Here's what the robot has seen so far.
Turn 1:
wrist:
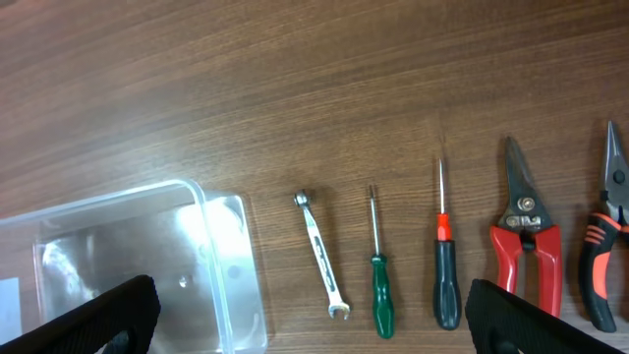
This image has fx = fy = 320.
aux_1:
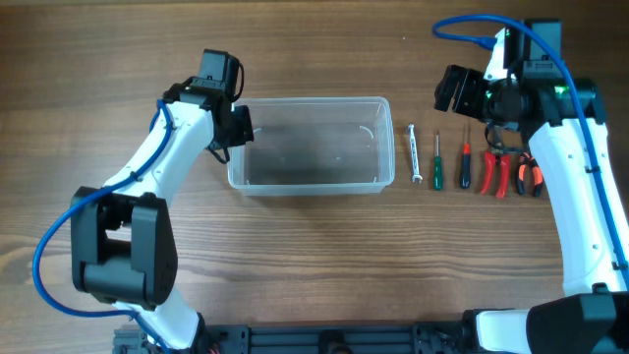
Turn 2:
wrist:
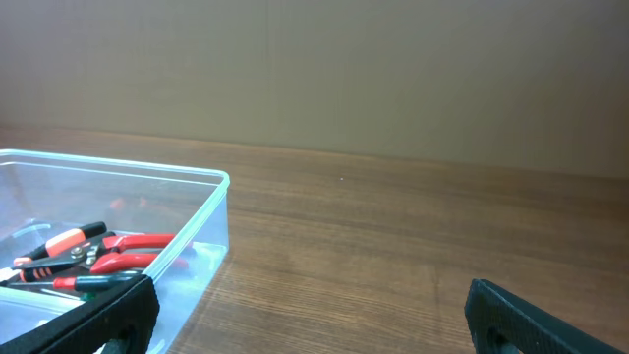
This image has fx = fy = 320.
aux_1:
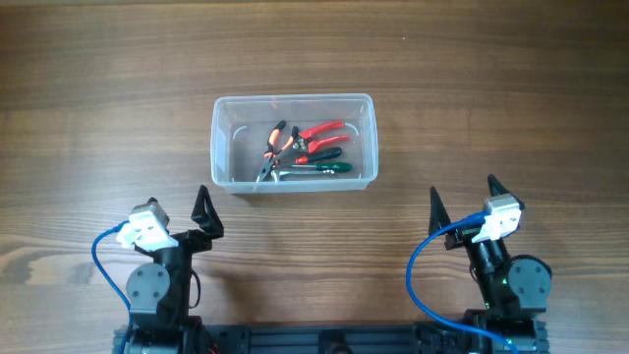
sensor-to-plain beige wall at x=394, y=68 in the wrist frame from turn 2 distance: 54.9 cm
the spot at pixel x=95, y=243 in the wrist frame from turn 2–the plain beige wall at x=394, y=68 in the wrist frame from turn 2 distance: 50.5 cm
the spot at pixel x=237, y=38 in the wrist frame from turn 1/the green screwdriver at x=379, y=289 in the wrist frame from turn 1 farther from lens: The spot at pixel x=237, y=38 in the wrist frame from turn 1
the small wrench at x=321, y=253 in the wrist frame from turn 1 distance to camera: 29.7 cm
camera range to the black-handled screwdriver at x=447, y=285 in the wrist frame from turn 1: 26.9 cm
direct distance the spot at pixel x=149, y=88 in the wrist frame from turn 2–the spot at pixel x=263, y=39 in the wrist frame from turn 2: 27.6 cm
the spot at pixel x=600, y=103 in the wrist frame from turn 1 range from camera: 26.7 cm
